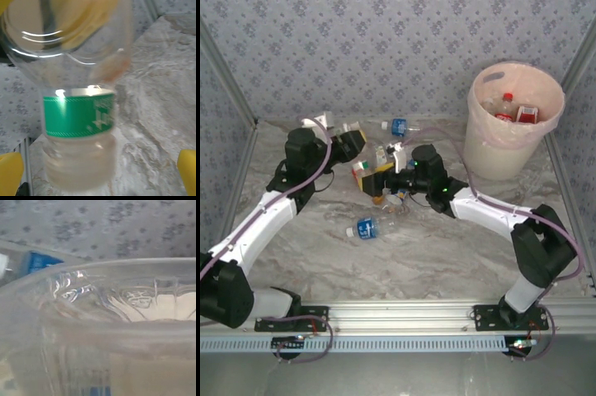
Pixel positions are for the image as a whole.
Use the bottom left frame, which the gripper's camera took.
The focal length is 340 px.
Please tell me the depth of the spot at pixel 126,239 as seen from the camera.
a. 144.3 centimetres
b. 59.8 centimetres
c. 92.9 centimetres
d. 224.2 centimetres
b
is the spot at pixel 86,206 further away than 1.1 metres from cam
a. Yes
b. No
b
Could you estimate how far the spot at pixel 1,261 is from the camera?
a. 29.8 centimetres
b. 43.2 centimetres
b
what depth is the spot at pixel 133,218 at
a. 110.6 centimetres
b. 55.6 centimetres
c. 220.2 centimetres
b
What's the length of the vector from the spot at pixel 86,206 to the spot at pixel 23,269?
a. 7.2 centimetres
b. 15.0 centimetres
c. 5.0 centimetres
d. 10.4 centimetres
b
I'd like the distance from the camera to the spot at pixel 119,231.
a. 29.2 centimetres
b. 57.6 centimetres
b
